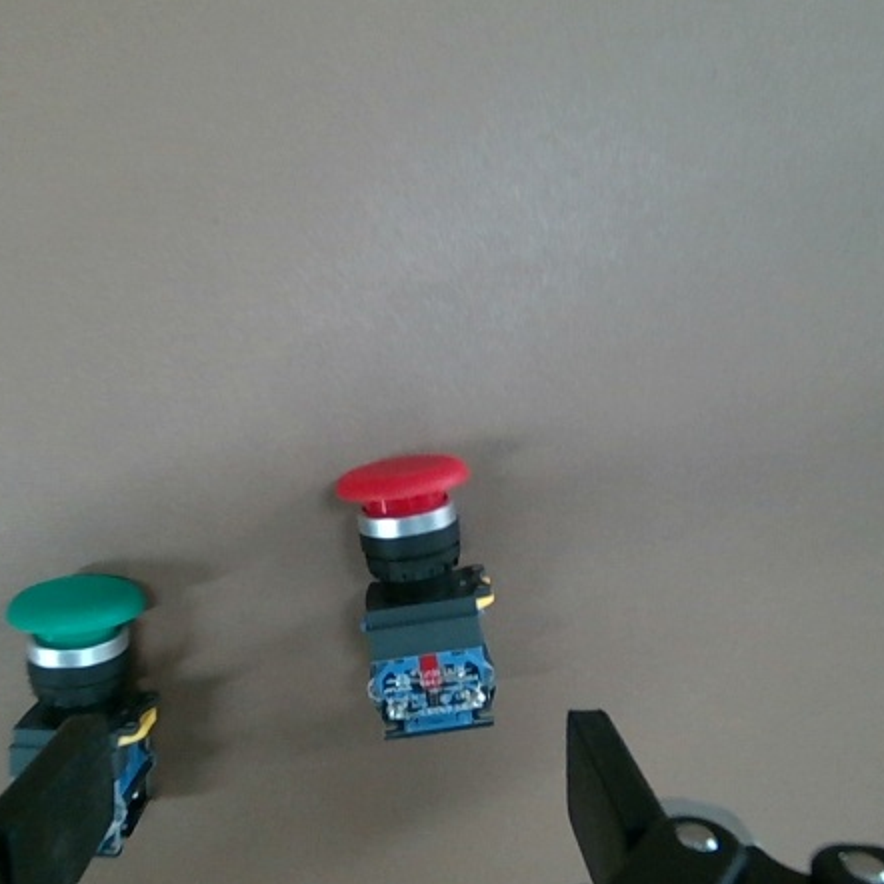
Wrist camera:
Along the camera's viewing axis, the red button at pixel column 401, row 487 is twenty-two centimetres out.
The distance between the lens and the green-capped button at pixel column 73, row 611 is twenty-three centimetres.
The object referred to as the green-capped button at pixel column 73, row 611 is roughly four centimetres long.
